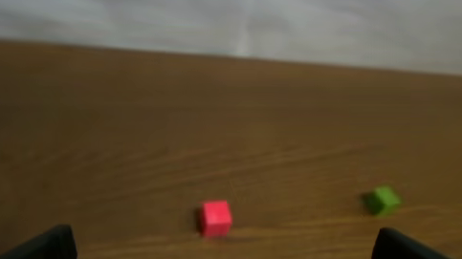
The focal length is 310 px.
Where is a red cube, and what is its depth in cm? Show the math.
Location: (217, 221)
Edge pixels: (214, 201), (218, 235)
Size in pixels = sqrt((218 - 214)**2 + (235 - 201)**2) = 34 px
Real size ~ 3.6 cm
Depth = focal length * real size / size in pixels = 310 * 3.6 / 34 = 32.8 cm
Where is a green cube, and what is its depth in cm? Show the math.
Location: (383, 201)
Edge pixels: (369, 209), (395, 193)
Size in pixels = sqrt((395 - 369)**2 + (209 - 193)**2) = 31 px
Real size ~ 3.8 cm
Depth = focal length * real size / size in pixels = 310 * 3.8 / 31 = 38.0 cm
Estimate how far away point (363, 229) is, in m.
0.376
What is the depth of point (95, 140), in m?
0.388
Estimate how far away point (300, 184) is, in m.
0.409
